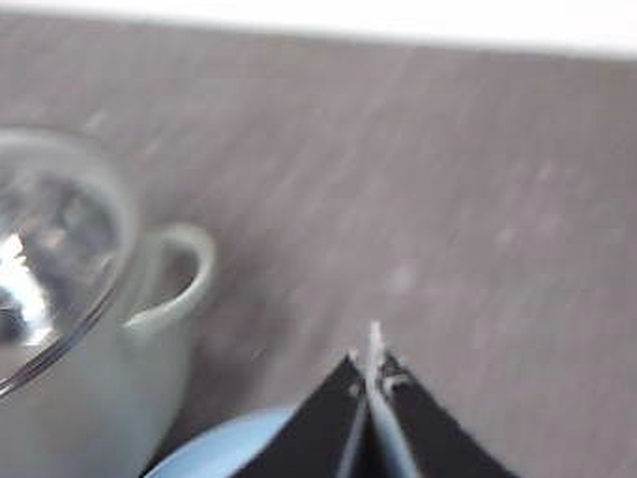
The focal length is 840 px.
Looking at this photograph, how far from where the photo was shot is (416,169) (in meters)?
0.69

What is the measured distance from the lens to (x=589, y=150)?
672 millimetres

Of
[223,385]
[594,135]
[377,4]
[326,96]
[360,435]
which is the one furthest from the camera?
[377,4]

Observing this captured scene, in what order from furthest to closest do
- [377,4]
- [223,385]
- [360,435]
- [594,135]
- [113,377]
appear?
1. [377,4]
2. [594,135]
3. [223,385]
4. [113,377]
5. [360,435]

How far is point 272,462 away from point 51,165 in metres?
0.47

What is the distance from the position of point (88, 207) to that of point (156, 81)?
352 mm

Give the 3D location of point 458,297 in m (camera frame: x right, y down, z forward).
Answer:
(0.095, 0.040, 0.573)

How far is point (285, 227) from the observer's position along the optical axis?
0.65 meters

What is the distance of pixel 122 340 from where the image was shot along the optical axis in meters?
0.43

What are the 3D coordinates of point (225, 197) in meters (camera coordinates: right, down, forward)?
(-0.075, -0.034, 0.690)

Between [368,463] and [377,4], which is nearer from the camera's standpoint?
[368,463]

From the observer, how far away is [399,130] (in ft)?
2.39

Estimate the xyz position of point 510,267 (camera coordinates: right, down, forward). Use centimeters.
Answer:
(13.5, 2.0, 58.8)

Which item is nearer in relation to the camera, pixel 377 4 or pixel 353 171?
pixel 353 171

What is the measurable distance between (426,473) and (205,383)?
0.47 m

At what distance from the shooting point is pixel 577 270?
576 millimetres

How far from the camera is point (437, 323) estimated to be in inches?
21.99

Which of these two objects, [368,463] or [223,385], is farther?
[223,385]

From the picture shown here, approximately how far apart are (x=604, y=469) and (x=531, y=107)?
1.186 feet

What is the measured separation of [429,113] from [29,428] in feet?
1.50

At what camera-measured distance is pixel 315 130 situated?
745 millimetres

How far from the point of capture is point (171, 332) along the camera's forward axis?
46.4 cm

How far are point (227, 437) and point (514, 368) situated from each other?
0.18 meters
